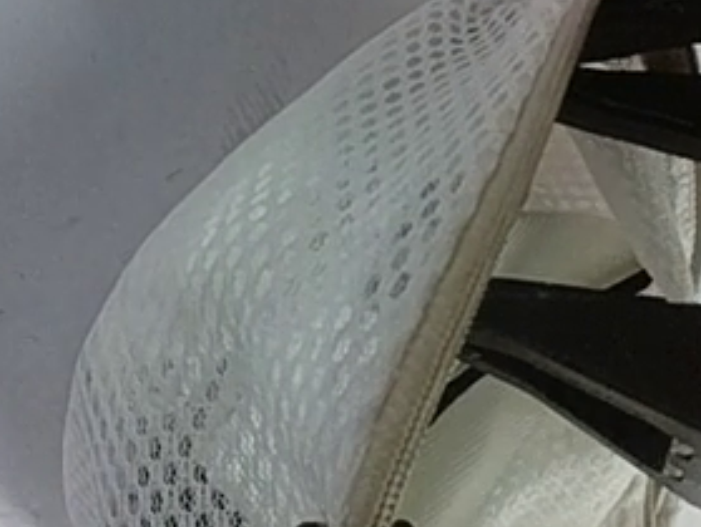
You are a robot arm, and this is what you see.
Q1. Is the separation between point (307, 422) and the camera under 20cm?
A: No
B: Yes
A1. B

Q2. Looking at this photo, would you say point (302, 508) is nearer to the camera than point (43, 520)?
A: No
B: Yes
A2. B

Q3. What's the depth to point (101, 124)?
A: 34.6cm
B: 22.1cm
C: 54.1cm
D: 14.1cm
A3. B

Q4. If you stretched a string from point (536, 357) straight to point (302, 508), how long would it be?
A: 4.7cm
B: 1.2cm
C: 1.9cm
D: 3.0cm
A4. A

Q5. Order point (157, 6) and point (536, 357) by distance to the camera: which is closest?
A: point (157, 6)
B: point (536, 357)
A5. B

